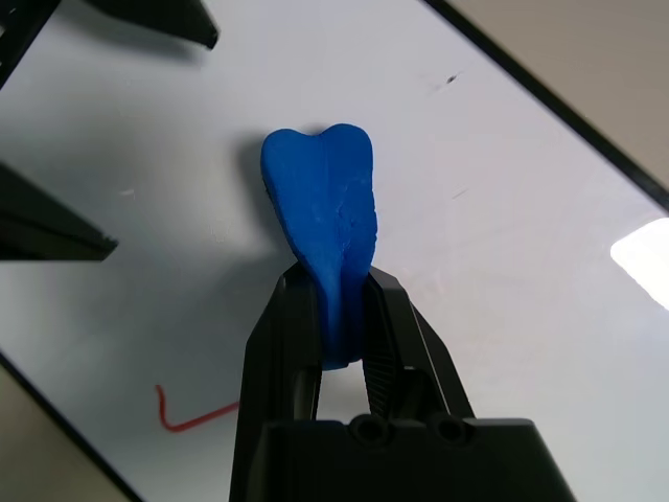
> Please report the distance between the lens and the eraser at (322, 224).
12.6 centimeters
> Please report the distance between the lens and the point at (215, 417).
17.5 centimeters
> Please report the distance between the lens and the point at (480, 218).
17.4 centimeters
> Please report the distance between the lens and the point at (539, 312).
17.6 centimeters
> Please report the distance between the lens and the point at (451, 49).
17.2 centimeters
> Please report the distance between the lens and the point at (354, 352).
12.2 centimeters
